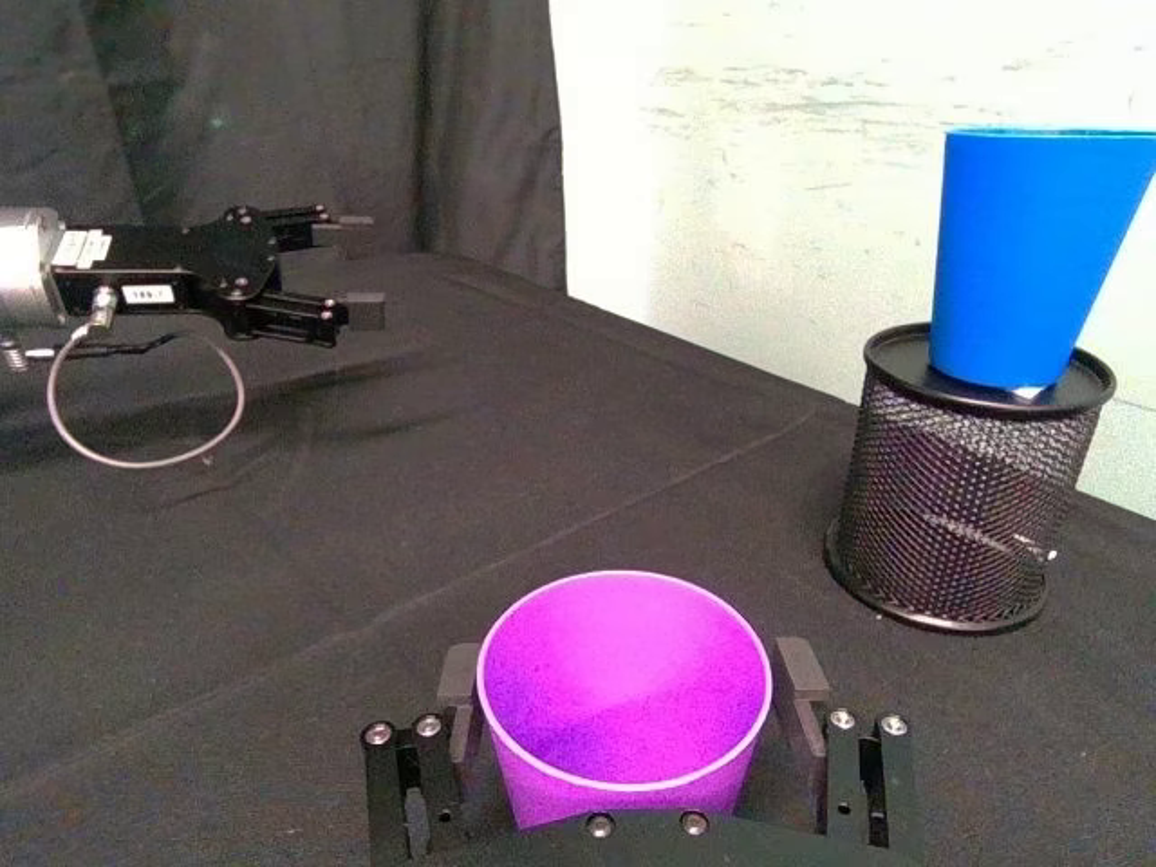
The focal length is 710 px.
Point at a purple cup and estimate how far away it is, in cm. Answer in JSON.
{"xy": [624, 681], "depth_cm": 17.2}
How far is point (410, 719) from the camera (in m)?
0.242
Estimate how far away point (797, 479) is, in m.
0.381
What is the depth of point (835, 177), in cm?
73.3
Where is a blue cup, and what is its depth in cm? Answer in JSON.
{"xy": [1037, 208], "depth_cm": 21.4}
